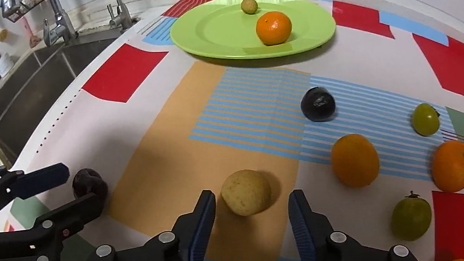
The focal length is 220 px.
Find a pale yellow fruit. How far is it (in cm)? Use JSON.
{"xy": [246, 192], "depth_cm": 11.5}
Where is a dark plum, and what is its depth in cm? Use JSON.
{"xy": [318, 104], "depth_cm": 15.4}
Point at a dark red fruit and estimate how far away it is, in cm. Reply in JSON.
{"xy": [88, 182], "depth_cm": 11.9}
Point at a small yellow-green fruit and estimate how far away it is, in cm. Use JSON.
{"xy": [249, 6], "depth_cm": 28.4}
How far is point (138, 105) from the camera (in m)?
0.194
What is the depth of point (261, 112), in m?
0.178
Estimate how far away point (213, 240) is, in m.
0.119
